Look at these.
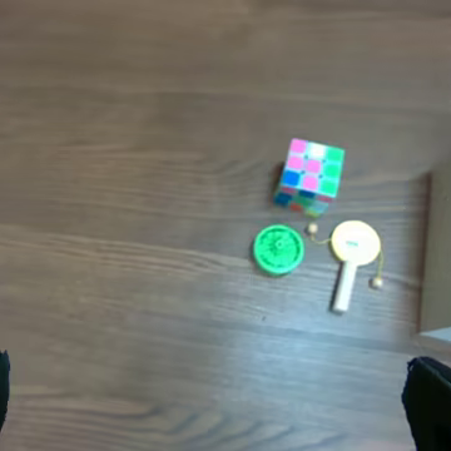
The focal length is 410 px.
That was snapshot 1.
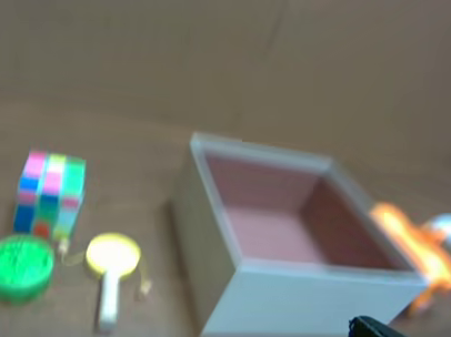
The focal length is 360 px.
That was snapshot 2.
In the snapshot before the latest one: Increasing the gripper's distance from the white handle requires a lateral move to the left.
